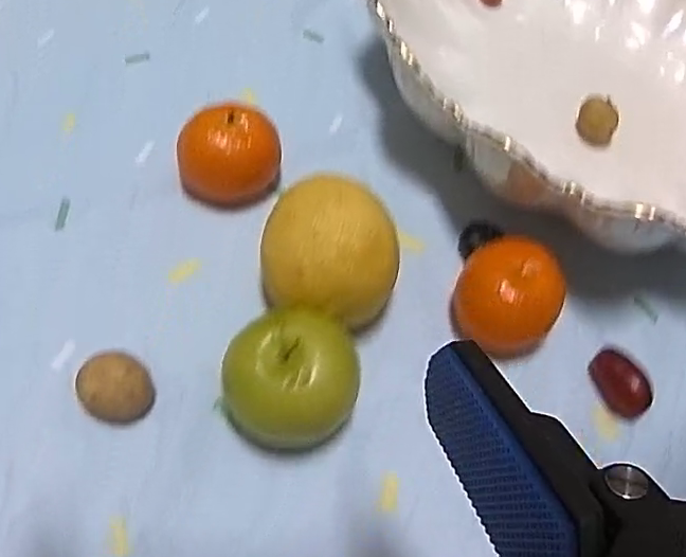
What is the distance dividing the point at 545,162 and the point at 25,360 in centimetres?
26.0

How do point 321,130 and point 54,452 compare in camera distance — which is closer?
point 54,452

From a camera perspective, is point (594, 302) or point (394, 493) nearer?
point (394, 493)

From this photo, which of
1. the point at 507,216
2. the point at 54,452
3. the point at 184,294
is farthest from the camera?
the point at 507,216

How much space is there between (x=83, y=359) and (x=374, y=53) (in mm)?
234

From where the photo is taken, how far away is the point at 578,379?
0.877ft

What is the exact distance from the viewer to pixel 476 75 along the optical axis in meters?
0.352

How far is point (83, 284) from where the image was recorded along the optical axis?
0.853 feet

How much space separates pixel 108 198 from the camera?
28.4 centimetres

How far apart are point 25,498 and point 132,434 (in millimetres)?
47

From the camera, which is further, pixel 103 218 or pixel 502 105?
pixel 502 105

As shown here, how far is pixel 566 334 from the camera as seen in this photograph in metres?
0.278

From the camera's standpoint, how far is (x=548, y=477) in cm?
8.3

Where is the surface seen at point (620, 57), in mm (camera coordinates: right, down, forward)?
(186, -129, 375)

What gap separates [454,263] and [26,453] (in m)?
0.195

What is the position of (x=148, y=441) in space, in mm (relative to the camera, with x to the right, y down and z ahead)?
(-69, 62, 231)

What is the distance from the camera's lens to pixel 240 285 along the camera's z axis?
272 millimetres

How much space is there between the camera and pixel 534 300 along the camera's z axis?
0.817 ft

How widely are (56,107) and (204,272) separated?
13.1 centimetres

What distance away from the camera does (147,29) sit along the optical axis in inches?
13.81

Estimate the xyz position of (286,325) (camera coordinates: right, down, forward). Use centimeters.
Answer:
(-1.9, 1.6, 22.2)

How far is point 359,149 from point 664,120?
191 mm

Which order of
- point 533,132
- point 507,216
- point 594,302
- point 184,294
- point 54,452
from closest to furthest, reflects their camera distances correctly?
point 54,452
point 184,294
point 594,302
point 507,216
point 533,132
